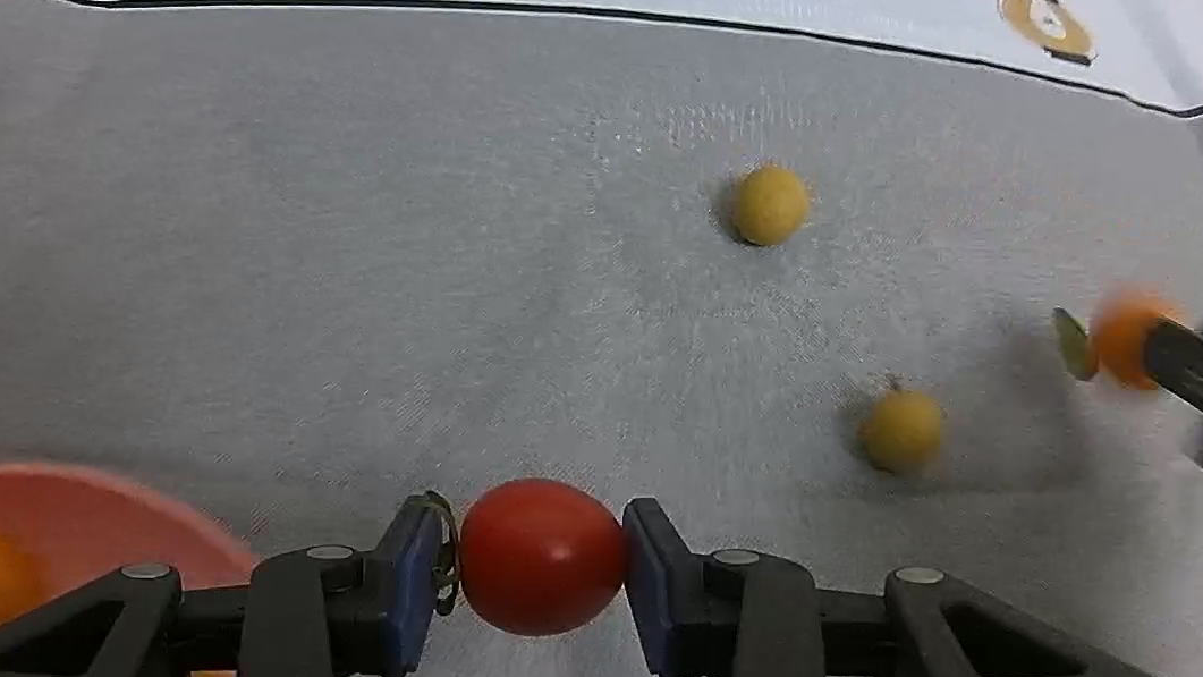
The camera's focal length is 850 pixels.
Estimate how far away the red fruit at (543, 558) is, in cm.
14.3
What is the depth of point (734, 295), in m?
0.284
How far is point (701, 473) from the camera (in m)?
0.252
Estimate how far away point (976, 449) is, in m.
0.263
